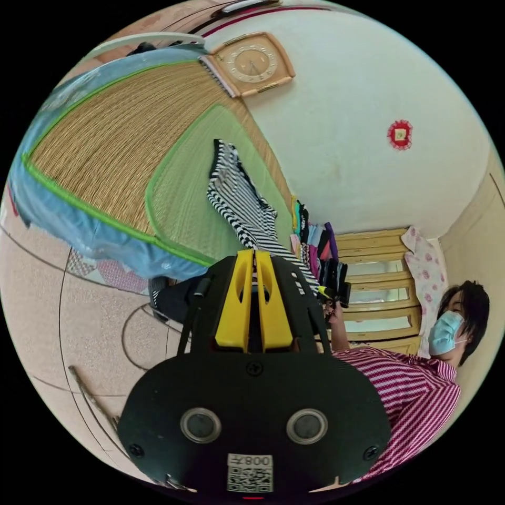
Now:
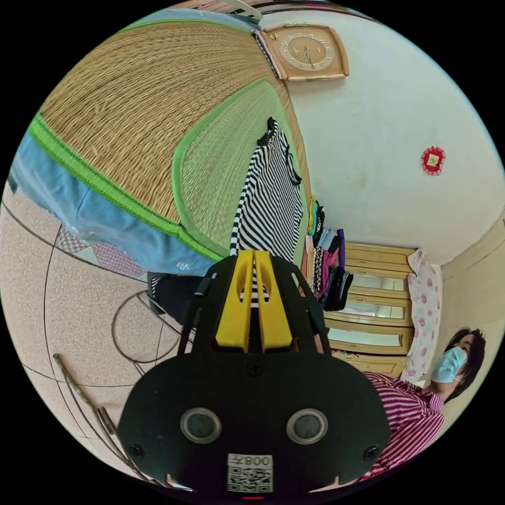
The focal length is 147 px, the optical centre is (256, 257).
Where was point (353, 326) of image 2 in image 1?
[359, 315]
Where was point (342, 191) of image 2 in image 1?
[320, 186]
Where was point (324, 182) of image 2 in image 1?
[301, 181]
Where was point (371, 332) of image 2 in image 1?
[378, 318]
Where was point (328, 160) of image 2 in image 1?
[299, 160]
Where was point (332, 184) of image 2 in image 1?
[309, 182]
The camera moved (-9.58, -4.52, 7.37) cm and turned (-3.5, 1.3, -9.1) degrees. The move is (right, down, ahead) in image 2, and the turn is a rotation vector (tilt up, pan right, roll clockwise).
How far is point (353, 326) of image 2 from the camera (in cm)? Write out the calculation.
Match in image 1: (359, 315)
Lens distortion: too large to triangulate
Depth by eye ≈ 148.8 cm
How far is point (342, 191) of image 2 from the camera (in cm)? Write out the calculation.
Match in image 1: (320, 186)
Lens distortion: too large to triangulate
Depth by eye ≈ 111.3 cm
